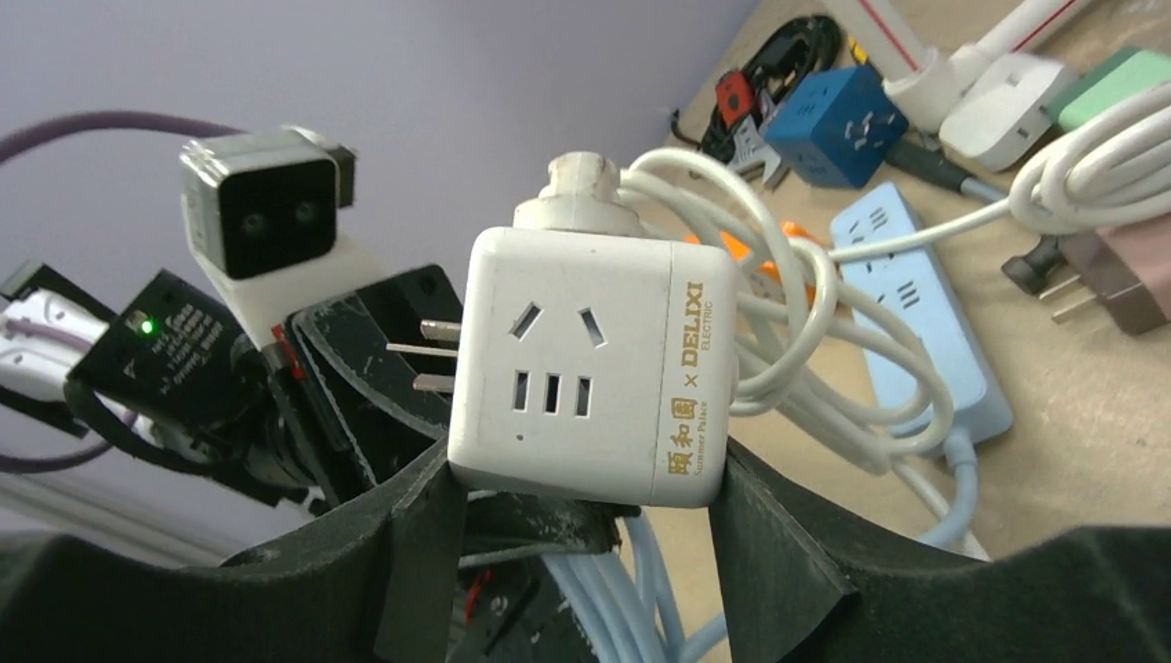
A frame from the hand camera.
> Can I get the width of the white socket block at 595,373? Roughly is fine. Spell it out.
Two inches.
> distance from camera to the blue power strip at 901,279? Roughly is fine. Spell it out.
Twelve inches.
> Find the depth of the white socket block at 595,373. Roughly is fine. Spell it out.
Five inches.
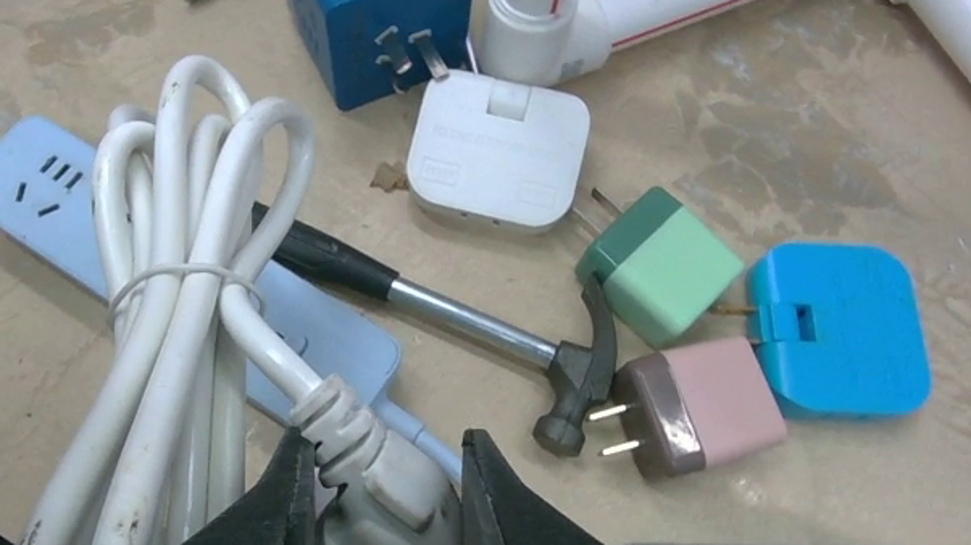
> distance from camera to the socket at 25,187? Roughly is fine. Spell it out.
Ten inches.
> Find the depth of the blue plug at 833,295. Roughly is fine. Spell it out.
Ten inches.
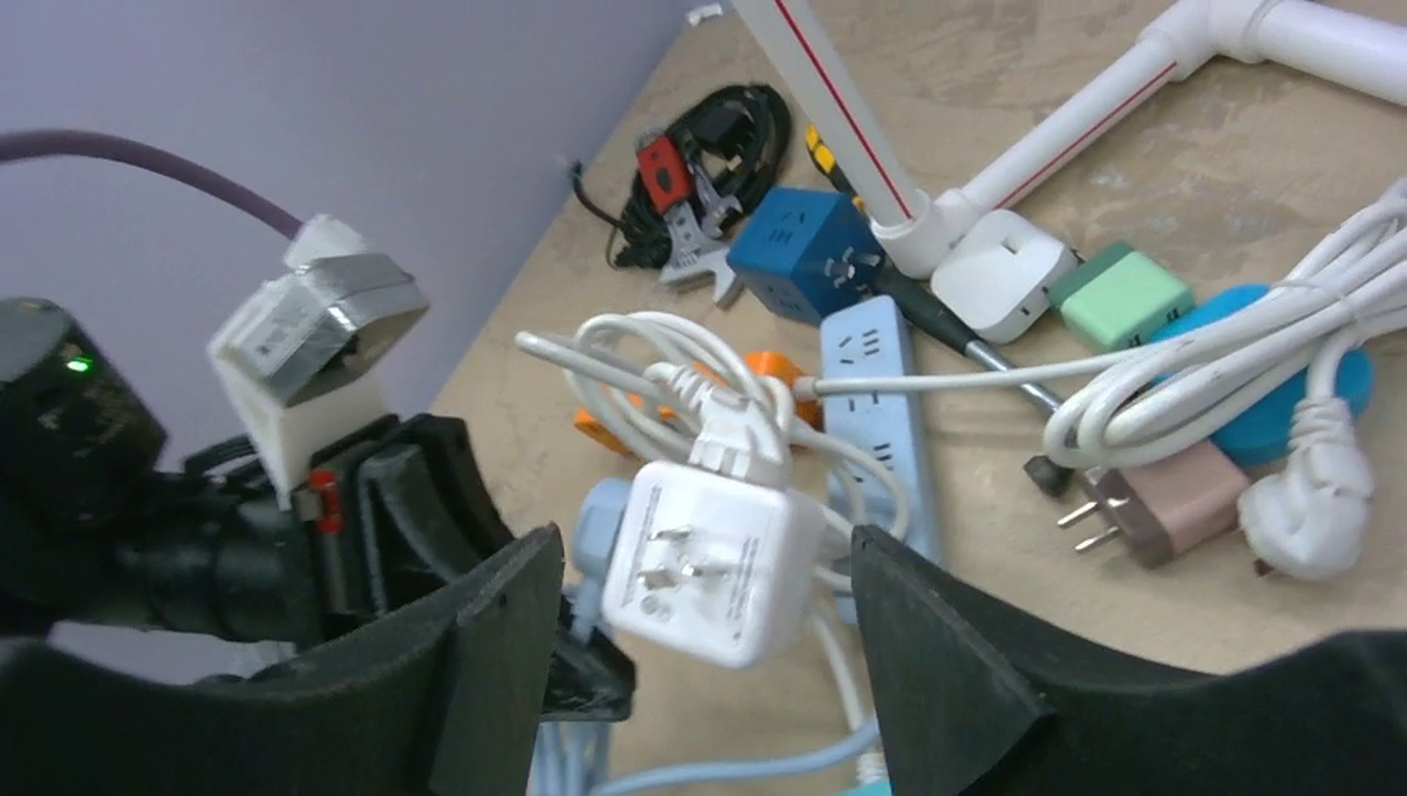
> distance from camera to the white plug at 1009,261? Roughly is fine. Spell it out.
Fourteen inches.
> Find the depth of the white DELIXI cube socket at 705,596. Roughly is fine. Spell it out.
Nine inches.
